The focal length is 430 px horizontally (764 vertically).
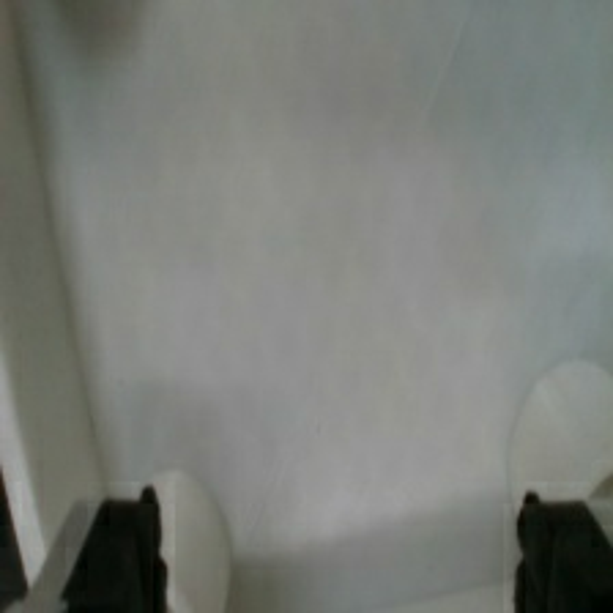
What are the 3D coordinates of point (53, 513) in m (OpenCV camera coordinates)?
(-0.063, 0.029, 0.106)

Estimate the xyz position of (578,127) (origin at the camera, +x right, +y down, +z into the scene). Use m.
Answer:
(0.068, -0.025, 0.110)

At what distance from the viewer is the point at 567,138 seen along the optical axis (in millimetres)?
110

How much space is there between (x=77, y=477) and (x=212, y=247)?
50 millimetres

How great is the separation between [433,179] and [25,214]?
10.3 centimetres

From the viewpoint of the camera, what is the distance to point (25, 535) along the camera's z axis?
0.101 m

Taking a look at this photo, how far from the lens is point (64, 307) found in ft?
0.388

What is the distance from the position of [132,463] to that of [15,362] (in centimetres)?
4.1

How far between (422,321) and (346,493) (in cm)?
3.6

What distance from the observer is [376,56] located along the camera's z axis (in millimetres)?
109

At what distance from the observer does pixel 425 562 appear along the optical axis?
12.9 centimetres

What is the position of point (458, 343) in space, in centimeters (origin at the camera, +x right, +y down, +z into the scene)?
(4.1, 0.6, 12.0)

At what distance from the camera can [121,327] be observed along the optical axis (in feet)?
0.404

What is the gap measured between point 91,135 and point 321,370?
7.1cm

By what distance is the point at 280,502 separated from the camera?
0.127 meters

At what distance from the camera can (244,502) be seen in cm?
12.8

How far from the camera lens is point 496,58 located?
0.356 ft

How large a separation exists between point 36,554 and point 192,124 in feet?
0.227
